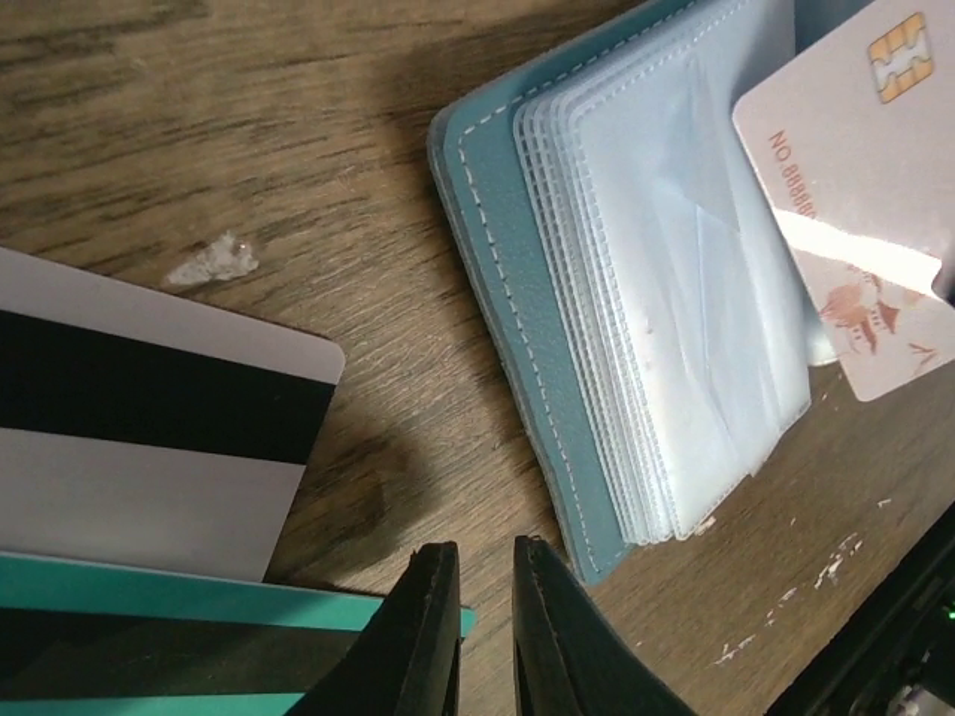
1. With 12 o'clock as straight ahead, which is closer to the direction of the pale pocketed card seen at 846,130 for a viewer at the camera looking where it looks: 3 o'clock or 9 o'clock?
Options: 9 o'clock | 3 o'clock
3 o'clock
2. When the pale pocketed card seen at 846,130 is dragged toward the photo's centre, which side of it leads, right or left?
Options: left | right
left
